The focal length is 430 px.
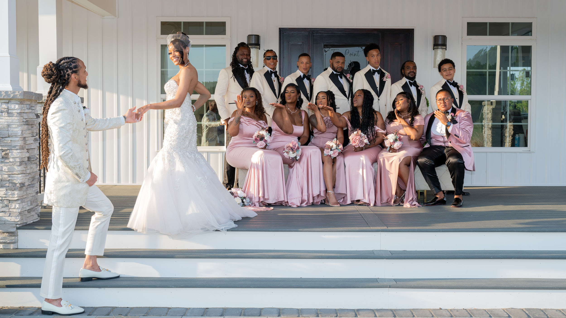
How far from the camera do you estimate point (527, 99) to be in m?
6.85

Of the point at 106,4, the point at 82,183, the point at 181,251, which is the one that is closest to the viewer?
the point at 82,183

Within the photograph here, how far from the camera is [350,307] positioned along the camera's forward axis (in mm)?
3271

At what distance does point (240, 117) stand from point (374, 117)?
1656 millimetres

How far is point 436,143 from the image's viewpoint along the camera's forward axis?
518 cm

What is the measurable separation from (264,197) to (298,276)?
1544 mm

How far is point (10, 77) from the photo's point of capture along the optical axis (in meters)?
3.88

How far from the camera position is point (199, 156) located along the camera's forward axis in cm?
409

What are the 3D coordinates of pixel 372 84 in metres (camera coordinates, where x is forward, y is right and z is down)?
(5.86, 1.22, -1.01)

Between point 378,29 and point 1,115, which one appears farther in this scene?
point 378,29

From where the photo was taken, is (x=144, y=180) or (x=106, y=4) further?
(x=106, y=4)

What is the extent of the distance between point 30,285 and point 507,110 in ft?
22.4

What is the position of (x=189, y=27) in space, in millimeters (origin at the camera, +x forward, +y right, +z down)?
(6762, -1467, -2067)

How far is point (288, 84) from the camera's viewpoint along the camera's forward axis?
537cm

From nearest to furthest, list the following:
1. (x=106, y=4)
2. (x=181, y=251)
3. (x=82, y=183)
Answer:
(x=82, y=183) → (x=181, y=251) → (x=106, y=4)

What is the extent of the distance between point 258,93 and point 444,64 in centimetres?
267

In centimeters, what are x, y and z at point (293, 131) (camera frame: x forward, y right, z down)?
(538, 13, -34)

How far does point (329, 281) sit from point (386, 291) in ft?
1.43

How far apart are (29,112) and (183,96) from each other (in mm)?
1461

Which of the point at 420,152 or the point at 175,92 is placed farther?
the point at 420,152

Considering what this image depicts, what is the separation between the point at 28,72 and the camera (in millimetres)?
6793

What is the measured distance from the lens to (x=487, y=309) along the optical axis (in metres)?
3.27

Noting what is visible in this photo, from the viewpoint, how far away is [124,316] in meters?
3.14
